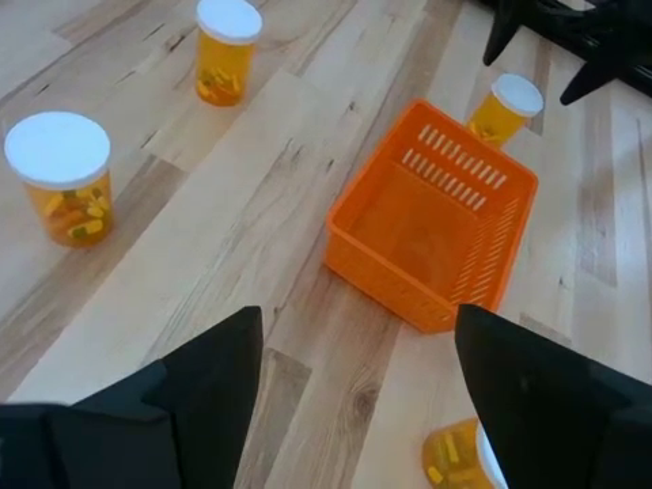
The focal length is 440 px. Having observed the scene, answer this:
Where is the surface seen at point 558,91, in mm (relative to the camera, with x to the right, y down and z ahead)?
(279, -183, 527)

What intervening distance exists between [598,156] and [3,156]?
544 mm

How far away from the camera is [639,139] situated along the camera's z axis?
530 mm

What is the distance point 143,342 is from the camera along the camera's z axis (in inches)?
9.48

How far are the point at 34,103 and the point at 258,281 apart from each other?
195 millimetres

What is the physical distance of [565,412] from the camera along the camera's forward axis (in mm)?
65

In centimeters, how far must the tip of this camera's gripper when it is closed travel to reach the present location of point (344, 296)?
18.6

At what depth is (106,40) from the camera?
1.129 ft

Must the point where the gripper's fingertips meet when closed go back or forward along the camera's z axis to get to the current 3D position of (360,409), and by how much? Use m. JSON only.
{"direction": "forward", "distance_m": 0.151}

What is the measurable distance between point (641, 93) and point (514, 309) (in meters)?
0.465

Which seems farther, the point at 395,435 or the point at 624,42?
the point at 624,42

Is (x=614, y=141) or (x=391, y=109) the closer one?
(x=391, y=109)

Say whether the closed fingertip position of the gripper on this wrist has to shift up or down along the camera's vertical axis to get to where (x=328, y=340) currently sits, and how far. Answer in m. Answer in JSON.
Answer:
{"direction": "down", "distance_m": 0.040}

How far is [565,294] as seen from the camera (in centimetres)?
36.0

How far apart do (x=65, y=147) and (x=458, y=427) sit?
250 millimetres

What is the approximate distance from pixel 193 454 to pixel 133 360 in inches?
7.54

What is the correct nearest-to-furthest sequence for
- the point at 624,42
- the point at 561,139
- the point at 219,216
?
the point at 219,216, the point at 624,42, the point at 561,139

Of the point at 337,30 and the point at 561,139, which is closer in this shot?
the point at 337,30

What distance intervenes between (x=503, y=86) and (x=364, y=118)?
11.8 centimetres

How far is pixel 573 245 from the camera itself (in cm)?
39.5

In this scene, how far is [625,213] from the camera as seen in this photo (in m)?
0.445

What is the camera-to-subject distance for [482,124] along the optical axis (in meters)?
0.382

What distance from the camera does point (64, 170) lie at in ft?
0.672

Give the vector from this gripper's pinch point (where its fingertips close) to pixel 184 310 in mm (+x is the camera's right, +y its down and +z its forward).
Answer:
(-93, 19, 148)

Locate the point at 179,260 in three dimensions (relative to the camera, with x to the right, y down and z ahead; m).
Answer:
(-0.091, 0.010, 0.272)

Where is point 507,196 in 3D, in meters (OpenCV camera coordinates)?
(0.141, -0.038, 0.344)

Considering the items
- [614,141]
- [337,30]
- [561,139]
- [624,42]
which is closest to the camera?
[624,42]
